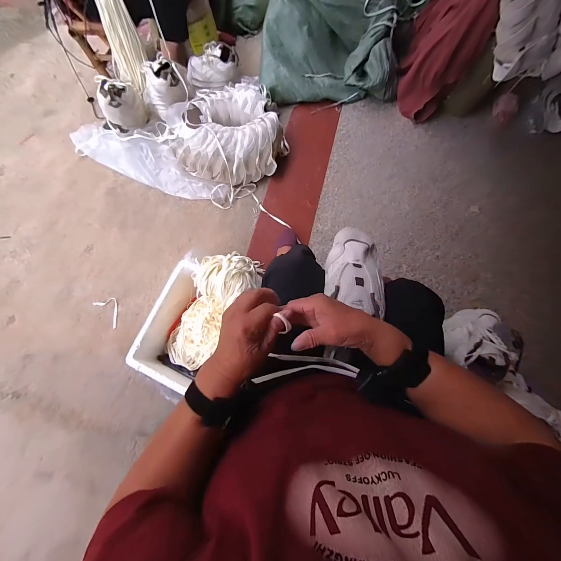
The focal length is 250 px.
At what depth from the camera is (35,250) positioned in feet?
3.378

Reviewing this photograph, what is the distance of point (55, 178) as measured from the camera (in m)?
1.120

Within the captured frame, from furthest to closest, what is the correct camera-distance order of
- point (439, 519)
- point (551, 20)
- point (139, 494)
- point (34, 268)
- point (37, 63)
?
point (37, 63)
point (34, 268)
point (551, 20)
point (139, 494)
point (439, 519)

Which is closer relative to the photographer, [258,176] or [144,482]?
[144,482]

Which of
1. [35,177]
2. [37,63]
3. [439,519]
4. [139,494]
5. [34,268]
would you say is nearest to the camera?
[439,519]

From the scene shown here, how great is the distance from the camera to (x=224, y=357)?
1.071 feet

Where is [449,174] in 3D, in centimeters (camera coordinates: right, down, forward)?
(70.0, -43.8, 105.1)

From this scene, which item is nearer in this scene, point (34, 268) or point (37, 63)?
point (34, 268)

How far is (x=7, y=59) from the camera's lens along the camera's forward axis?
1.293m

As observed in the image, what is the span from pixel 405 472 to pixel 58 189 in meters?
1.501

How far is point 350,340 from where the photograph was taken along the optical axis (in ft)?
1.018

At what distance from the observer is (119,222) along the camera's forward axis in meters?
1.061

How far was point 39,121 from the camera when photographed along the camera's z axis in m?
1.226

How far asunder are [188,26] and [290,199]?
865 mm

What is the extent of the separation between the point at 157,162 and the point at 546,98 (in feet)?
5.593

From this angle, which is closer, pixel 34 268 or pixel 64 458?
pixel 64 458

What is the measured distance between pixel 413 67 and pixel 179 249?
1.213 m

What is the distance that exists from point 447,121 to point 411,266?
0.705 metres

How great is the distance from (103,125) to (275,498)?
1556 mm

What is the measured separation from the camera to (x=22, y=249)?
3.375ft

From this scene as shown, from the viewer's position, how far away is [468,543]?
0.577 feet

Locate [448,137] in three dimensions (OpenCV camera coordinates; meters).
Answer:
(0.723, -0.613, 1.093)

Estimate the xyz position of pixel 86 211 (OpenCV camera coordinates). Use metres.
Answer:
(-0.825, -0.293, 1.078)
